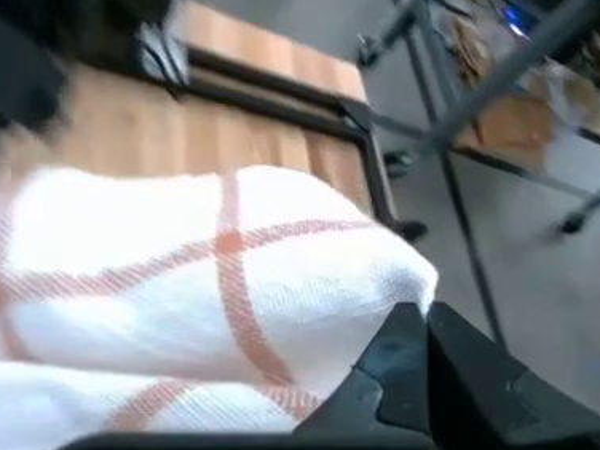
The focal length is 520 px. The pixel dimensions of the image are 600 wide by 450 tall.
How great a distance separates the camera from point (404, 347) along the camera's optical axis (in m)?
0.080

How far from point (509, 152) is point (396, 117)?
55.9 centimetres

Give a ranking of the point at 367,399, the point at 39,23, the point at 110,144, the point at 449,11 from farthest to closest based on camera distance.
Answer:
the point at 449,11, the point at 110,144, the point at 39,23, the point at 367,399

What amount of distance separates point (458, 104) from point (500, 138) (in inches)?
9.67

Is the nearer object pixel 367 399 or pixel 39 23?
pixel 367 399

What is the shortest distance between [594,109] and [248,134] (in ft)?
6.939

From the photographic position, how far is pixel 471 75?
1777 millimetres

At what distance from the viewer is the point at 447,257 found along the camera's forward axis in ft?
6.558

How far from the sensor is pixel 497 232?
2.253 metres

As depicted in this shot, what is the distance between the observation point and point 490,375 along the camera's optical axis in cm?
6.8

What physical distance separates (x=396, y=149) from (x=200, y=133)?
155.5 centimetres

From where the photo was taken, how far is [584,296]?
2373 millimetres

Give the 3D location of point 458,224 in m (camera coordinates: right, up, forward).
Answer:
(0.682, 0.004, 2.133)

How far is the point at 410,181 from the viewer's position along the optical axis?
211.4 centimetres

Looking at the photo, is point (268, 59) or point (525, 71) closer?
point (268, 59)

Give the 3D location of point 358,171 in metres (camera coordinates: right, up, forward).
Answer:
(0.092, 0.082, 0.787)

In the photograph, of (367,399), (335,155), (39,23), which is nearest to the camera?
(367,399)

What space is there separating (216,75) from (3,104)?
1.806ft

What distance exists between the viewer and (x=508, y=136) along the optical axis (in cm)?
179.2

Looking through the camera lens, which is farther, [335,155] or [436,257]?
[436,257]

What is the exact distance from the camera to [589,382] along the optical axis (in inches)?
81.46

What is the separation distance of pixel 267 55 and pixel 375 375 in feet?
2.620

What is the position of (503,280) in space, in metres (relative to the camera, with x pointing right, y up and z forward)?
(0.880, -0.236, 2.118)
